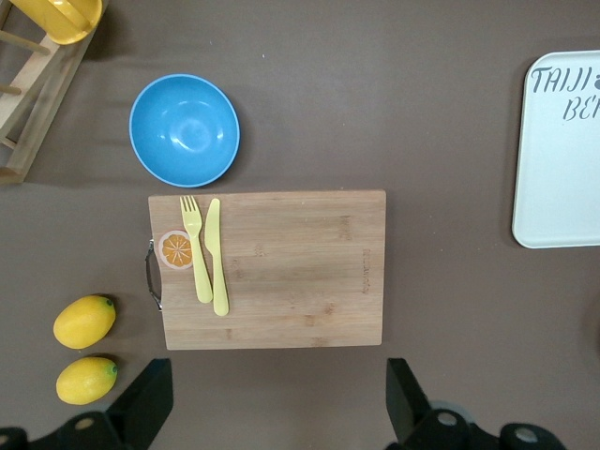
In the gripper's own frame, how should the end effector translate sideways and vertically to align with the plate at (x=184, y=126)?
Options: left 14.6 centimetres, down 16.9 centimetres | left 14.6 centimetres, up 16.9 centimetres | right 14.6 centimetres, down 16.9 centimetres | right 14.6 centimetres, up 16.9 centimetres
left 14.6 centimetres, up 16.9 centimetres
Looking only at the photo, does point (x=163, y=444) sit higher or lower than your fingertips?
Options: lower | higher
lower
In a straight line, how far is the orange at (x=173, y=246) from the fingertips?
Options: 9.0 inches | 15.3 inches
15.3 inches
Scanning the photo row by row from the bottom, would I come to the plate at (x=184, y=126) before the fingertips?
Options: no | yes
no
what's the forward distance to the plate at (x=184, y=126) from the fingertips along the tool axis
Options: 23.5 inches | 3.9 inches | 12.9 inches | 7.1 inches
12.9 inches
